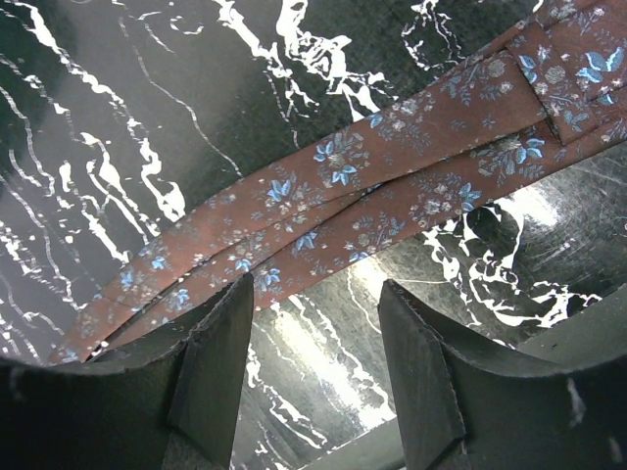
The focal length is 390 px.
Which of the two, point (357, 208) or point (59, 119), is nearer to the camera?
point (357, 208)

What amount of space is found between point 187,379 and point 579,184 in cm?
17.9

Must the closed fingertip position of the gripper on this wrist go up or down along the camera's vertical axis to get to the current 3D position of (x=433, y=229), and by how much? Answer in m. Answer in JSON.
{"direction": "up", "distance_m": 0.024}

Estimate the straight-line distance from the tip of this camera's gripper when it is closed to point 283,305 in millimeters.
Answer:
104

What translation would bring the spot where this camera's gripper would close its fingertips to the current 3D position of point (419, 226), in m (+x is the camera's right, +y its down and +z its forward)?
(0.052, -0.026, 0.040)

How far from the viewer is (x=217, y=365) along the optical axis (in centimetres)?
10.2

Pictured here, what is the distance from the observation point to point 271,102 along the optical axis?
0.216m

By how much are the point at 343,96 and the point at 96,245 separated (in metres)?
0.230

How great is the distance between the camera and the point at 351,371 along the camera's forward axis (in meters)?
0.241

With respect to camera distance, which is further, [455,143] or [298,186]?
[298,186]

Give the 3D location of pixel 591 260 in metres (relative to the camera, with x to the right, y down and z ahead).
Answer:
(0.127, 0.010, 0.176)

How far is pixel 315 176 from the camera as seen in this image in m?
0.203

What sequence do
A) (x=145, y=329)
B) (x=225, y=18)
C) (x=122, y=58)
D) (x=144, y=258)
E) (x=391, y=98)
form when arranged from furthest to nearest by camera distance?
(x=145, y=329), (x=144, y=258), (x=122, y=58), (x=225, y=18), (x=391, y=98)

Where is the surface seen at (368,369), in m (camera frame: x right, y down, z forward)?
(0.032, 0.080, 0.236)

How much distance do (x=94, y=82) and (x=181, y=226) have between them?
119 millimetres

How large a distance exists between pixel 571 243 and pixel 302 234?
5.36 inches

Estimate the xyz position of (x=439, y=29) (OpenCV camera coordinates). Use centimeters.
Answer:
(5.6, -9.7, 17.6)

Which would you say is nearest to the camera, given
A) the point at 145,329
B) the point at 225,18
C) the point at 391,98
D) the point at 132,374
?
the point at 132,374

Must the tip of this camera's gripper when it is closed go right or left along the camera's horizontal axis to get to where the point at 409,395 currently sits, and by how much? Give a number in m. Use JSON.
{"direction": "right", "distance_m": 0.026}

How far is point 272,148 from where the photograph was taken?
0.732ft

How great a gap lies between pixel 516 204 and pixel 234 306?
0.141 meters

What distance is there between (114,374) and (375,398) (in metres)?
0.214

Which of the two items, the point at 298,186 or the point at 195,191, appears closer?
the point at 298,186

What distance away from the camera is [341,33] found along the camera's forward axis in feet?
0.633

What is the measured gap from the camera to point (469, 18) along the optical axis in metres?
0.170

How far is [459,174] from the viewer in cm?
17.8

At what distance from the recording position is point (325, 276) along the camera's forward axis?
222mm
